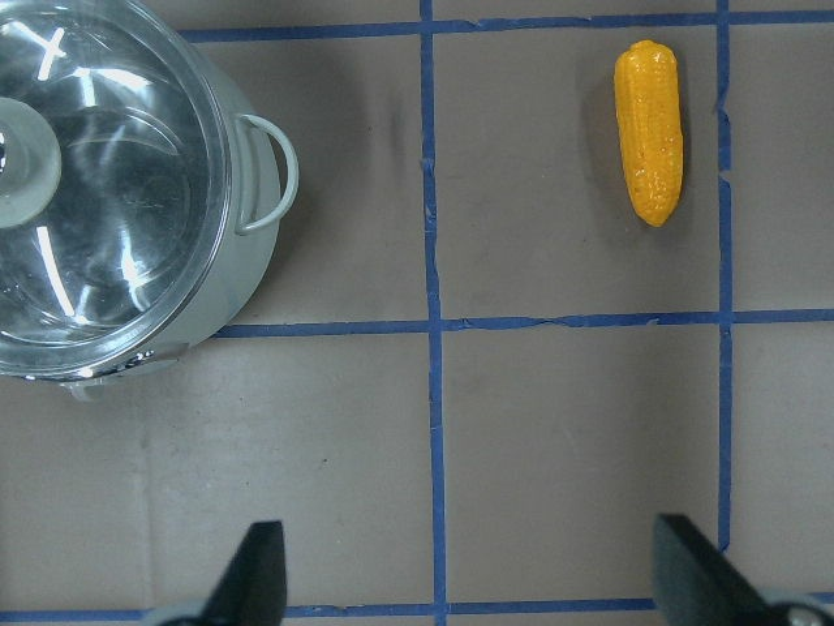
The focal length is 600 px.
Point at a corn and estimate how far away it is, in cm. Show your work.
Position in the image: (649, 131)
Edge pixels: (643, 41), (658, 225)
Span in the image = sqrt((658 - 643)**2 + (225 - 41)**2) = 185 px
Real span ~ 13.8 cm
Depth = focal length * real span / span in the image = 600 * 13.8 / 185 = 44.8 cm
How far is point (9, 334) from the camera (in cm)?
37.9
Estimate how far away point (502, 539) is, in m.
0.499
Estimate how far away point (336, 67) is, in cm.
48.1
